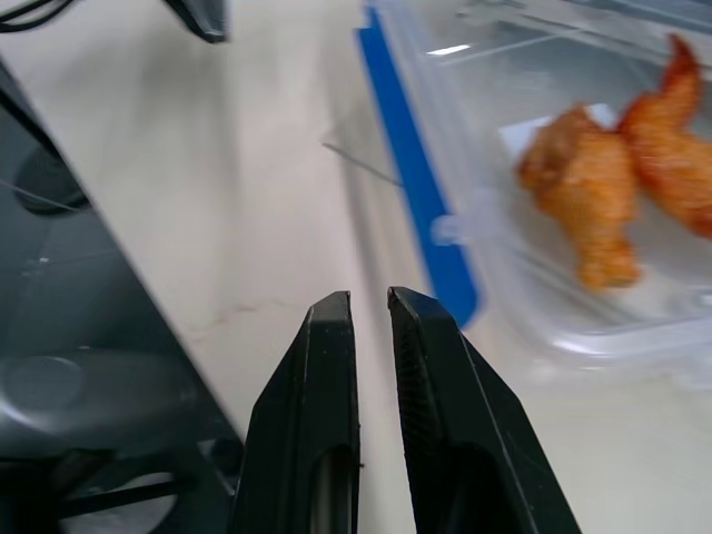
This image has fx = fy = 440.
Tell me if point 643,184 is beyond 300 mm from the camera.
No.
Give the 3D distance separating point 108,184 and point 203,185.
67 mm.
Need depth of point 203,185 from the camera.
253 mm.
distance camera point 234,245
226 mm.
